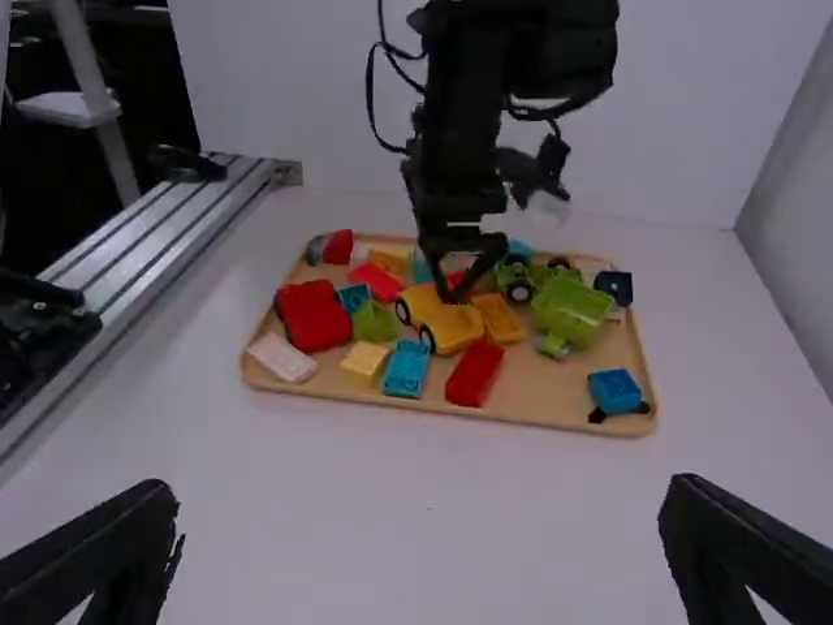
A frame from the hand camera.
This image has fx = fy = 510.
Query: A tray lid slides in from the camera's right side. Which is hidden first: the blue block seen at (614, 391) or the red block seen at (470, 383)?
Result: The blue block.
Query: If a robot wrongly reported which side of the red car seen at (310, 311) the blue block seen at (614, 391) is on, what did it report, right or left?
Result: Left.
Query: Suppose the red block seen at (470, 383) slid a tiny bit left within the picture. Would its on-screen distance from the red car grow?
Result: No.
